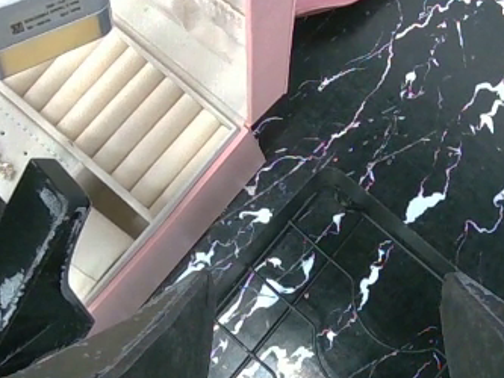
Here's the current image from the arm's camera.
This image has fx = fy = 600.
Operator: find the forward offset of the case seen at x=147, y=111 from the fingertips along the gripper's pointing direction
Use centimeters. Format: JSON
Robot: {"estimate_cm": 16.1}
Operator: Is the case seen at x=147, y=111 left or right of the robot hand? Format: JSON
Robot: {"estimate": "left"}
